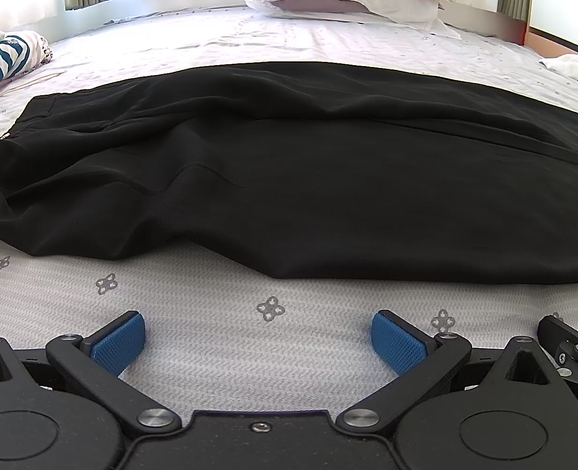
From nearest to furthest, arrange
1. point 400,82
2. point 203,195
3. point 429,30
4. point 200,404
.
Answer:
point 200,404, point 203,195, point 400,82, point 429,30

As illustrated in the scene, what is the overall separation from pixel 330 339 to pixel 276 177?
126 millimetres

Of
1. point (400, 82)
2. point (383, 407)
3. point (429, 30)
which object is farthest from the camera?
point (429, 30)

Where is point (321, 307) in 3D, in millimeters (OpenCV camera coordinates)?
(16, 34, 162)

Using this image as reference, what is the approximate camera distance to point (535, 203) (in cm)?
23.4

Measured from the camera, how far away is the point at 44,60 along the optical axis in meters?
0.757

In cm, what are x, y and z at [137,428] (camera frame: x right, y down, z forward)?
(-2.8, 3.7, 5.4)

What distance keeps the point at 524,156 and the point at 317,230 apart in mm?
263

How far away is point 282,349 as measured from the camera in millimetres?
144

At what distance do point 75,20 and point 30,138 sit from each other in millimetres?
1789

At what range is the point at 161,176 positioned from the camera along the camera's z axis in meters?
0.224

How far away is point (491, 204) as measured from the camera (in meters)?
0.227

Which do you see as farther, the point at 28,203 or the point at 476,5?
the point at 476,5

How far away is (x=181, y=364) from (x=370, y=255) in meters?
0.107

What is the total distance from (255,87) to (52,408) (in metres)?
0.311

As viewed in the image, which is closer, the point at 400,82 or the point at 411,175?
the point at 411,175

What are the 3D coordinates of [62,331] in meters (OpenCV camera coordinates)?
(-0.109, 0.048, 0.140)

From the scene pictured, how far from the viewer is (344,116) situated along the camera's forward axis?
31.8 cm

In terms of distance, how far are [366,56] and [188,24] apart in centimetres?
76.2

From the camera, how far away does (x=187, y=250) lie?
0.186 meters

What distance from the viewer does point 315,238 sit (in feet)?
0.624

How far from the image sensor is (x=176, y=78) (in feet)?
1.012
